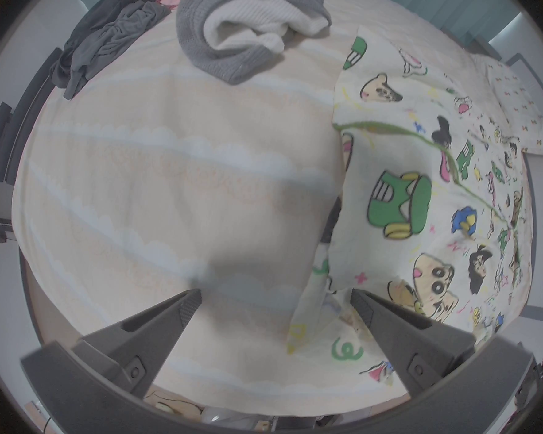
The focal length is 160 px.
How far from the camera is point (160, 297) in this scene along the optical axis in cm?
8.7

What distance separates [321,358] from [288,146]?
0.15 meters

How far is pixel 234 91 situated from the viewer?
0.345ft

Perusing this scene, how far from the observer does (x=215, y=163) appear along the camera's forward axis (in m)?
0.10

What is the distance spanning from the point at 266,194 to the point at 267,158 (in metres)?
0.02

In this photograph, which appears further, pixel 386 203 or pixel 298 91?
pixel 298 91

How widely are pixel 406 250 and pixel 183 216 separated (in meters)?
0.14

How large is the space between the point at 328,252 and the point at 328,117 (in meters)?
0.10

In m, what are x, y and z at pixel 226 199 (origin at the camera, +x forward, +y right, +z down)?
(0.096, -0.027, -0.011)

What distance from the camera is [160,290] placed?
0.09 m

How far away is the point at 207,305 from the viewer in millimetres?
88

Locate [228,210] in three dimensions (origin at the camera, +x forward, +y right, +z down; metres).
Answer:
(0.095, -0.026, -0.004)

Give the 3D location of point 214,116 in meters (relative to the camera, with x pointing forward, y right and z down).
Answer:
(0.102, -0.042, -0.075)

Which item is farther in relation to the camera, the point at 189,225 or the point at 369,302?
the point at 189,225

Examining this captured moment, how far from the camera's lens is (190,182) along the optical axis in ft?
0.32

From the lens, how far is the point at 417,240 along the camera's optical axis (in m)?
0.07

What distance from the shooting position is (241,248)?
9.3cm

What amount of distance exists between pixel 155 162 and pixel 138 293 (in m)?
0.10

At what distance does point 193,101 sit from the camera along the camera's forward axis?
4.05 inches

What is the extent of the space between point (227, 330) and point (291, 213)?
0.280ft

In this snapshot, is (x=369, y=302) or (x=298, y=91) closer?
(x=369, y=302)
